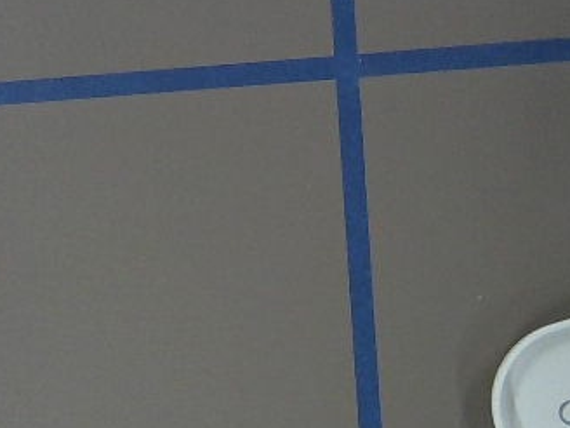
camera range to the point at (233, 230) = 35 centimeters
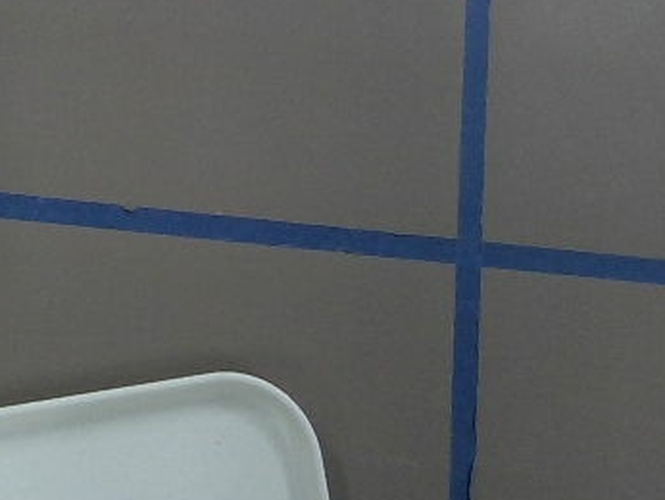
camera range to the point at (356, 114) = 36 centimeters
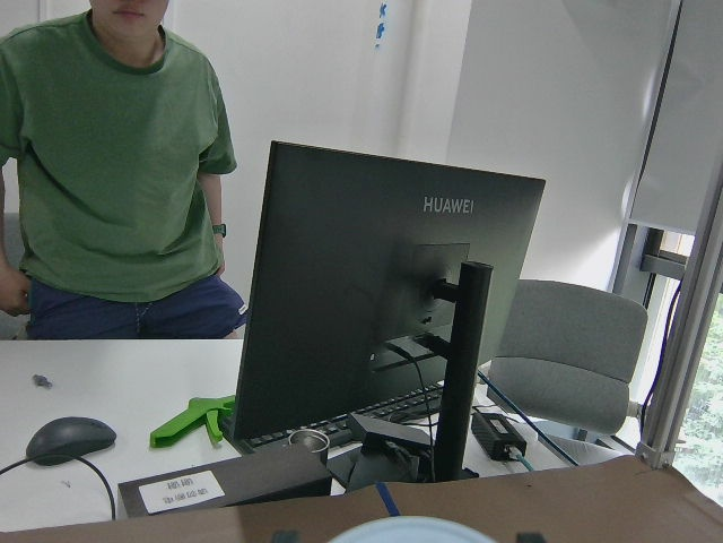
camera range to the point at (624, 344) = 156 centimeters
